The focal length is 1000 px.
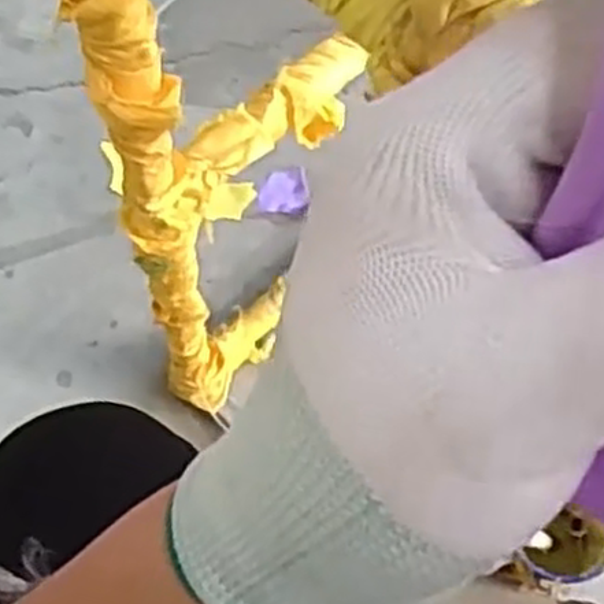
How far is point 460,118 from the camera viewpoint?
0.484 feet

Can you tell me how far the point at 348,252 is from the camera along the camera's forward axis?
162 mm

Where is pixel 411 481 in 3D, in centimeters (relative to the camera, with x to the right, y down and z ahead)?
(1.6, 2.7, 15.2)

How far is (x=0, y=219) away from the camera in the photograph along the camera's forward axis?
40.88 inches

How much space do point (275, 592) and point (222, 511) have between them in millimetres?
18

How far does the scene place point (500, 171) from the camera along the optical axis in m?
0.149

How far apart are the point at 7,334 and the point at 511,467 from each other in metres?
0.909

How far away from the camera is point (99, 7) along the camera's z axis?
1.414 ft

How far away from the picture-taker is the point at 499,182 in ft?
0.493

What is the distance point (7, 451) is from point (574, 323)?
408 millimetres

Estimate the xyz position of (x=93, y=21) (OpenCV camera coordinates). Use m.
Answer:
(-0.092, -0.125, 0.437)

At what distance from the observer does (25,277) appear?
1009mm

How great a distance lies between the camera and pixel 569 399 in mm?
138

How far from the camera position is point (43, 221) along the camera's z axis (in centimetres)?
105.4

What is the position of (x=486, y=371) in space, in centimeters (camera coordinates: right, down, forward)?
(2.6, 1.0, 14.3)

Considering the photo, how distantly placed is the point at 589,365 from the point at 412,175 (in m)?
0.039
